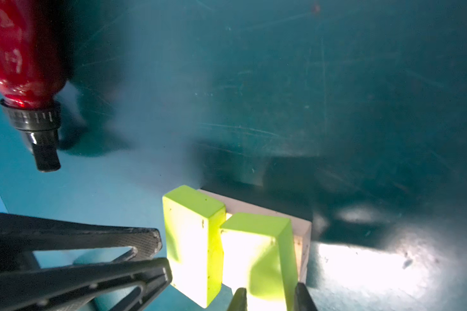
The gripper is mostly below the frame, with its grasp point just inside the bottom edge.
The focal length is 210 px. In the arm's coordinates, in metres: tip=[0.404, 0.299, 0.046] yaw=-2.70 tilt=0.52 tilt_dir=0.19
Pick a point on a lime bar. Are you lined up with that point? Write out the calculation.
Lime bar: pixel (194, 212)
Going straight down, the gripper lands at: (262, 298)
Error right in the image ≈ -0.036 m
Error up in the image ≈ 0.031 m
Image right, in the arm's axes = (cos(yaw), sin(yaw)) = (cos(-2.70), sin(-2.70)) = (-0.904, -0.427)
Image up, in the arm's axes = (-sin(yaw), cos(yaw)) = (0.427, -0.904)
Move = error right × image right + error up × image up = -0.036 × (-0.904, -0.427) + 0.031 × (0.427, -0.904) = (0.046, -0.013) m
New position = tip + move = (0.404, 0.299) + (0.046, -0.013) = (0.450, 0.286) m
Distance to move = √(0.046² + (-0.013)²) = 0.048 m
Lined up (within 0.02 m)? 0.048 ≥ 0.02, so no
